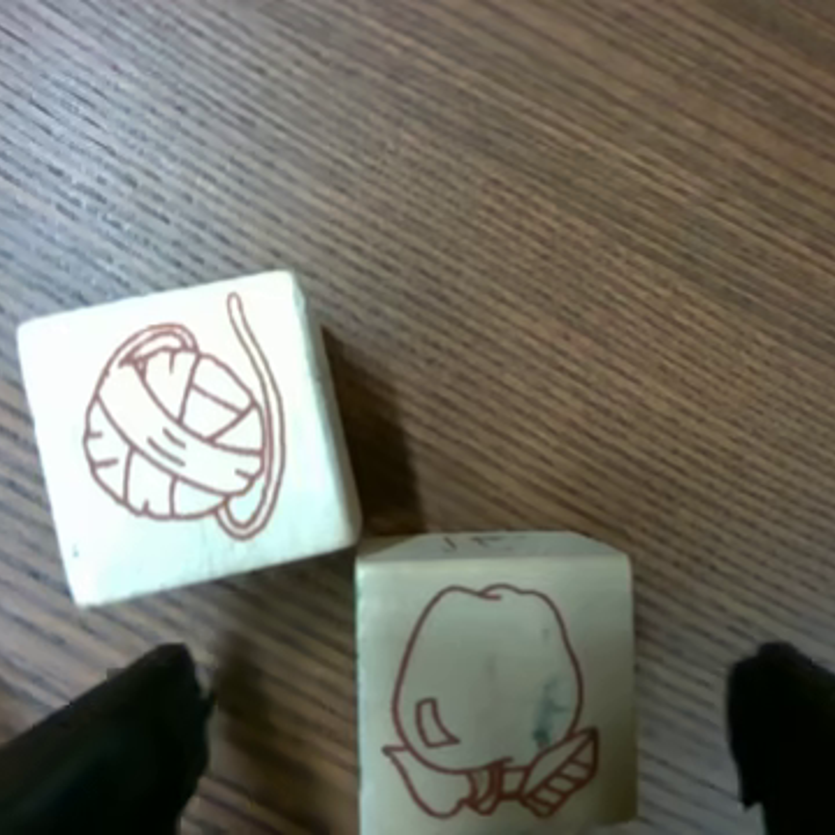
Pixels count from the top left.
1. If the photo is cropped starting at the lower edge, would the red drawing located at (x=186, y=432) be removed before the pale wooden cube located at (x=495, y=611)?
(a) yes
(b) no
b
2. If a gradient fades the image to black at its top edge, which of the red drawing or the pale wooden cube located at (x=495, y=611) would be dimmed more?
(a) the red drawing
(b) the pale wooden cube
a
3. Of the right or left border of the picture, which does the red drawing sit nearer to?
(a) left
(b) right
a
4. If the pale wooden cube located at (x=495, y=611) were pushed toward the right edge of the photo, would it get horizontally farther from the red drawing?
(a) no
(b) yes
b
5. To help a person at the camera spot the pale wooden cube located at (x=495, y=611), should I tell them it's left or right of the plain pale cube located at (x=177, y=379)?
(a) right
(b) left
a
